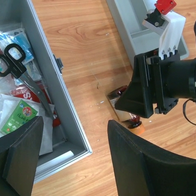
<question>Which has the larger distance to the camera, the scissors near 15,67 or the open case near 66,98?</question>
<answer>scissors</answer>
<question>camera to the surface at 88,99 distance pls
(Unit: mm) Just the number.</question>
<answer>363</answer>
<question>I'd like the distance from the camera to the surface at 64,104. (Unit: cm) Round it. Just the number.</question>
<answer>25</answer>
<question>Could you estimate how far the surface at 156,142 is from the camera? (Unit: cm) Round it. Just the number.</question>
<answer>42</answer>
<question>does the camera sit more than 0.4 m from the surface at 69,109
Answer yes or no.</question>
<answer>No</answer>
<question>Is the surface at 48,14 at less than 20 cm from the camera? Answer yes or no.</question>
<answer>No</answer>
